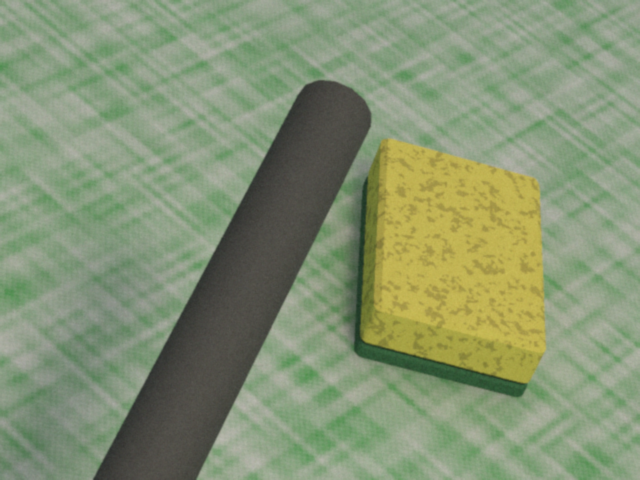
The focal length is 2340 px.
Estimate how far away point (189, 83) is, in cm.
85.9
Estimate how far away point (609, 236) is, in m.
0.866
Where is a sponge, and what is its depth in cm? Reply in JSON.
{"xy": [450, 269], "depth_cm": 78.5}
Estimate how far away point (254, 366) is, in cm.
75.8
